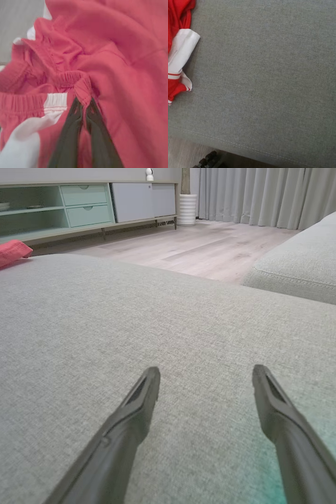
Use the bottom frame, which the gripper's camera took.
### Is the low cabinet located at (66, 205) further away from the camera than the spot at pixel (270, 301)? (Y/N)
Y

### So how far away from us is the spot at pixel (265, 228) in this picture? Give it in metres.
Approx. 3.212 metres

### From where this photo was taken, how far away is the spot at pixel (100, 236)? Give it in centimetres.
Approx. 267.2 centimetres

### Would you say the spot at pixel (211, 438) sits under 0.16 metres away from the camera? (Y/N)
Y

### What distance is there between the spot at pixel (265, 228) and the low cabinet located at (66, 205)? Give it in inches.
Approx. 99.9 inches

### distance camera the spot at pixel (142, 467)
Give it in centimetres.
Approx. 9.0 centimetres

